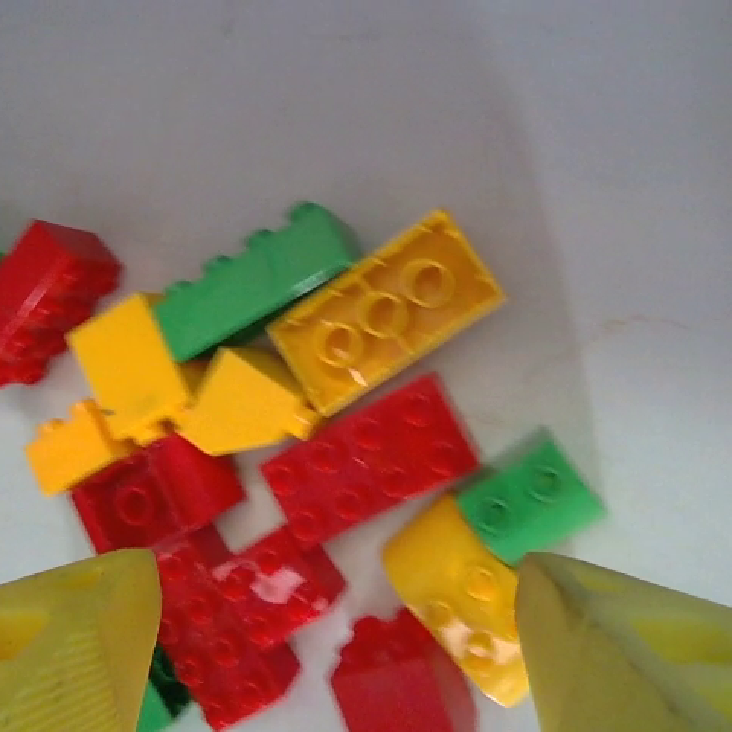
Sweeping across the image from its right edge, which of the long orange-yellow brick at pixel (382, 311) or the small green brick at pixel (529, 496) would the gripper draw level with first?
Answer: the small green brick
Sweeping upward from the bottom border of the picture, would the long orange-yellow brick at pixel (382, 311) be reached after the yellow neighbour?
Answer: yes
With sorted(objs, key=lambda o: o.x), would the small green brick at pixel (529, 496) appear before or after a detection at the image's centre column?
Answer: after
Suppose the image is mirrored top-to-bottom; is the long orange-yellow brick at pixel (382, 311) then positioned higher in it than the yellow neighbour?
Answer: no
